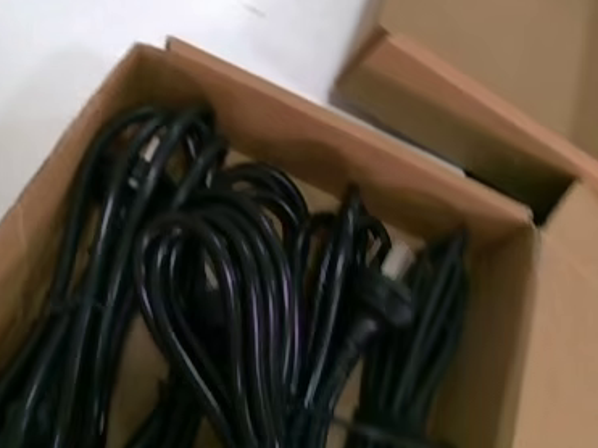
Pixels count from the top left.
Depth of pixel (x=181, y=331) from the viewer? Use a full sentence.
In camera coordinates, pixel (x=181, y=331) has a depth of 23 cm.

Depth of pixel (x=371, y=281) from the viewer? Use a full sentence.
In camera coordinates, pixel (x=371, y=281) has a depth of 26 cm.

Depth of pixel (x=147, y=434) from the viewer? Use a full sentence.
In camera coordinates, pixel (x=147, y=434) has a depth of 23 cm.

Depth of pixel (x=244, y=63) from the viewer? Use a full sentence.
In camera coordinates, pixel (x=244, y=63) has a depth of 33 cm.

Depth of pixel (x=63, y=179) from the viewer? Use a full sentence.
In camera coordinates, pixel (x=63, y=179) has a depth of 25 cm.

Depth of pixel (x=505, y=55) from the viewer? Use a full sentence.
In camera coordinates, pixel (x=505, y=55) has a depth of 39 cm.

